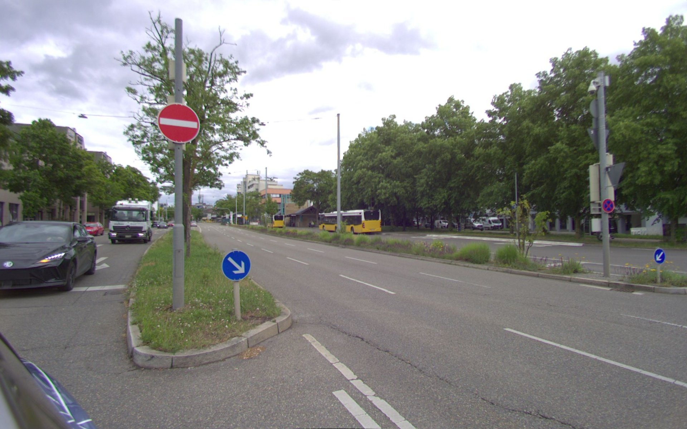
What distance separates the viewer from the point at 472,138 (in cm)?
3833

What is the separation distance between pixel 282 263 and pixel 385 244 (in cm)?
820

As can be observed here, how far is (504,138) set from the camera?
1375 inches

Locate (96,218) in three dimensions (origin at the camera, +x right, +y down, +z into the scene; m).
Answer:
(-47.23, 0.97, 69.59)

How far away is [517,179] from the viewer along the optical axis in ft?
111

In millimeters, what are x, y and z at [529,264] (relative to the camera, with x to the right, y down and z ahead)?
(6750, 1734, 12593)

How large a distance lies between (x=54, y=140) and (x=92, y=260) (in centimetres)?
3643

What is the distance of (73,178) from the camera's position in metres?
38.2

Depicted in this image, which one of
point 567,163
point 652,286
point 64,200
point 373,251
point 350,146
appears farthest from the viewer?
point 350,146

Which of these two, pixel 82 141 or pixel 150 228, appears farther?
pixel 82 141

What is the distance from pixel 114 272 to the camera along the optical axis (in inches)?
460

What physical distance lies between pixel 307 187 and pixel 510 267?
6295 cm

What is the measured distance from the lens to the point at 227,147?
451 inches

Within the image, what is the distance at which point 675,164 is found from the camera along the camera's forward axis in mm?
20554

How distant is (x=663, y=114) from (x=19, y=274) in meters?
31.9

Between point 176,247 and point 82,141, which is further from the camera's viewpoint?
point 82,141

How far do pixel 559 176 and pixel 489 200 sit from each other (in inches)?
295

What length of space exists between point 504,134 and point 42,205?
4474 cm

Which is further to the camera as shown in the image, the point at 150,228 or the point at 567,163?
the point at 150,228

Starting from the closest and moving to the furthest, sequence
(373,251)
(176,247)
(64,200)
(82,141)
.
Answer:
(176,247), (373,251), (64,200), (82,141)

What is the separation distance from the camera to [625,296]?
8583mm

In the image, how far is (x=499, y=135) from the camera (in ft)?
119

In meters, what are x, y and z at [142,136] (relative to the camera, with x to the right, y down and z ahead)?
(-10.56, -4.05, 19.25)
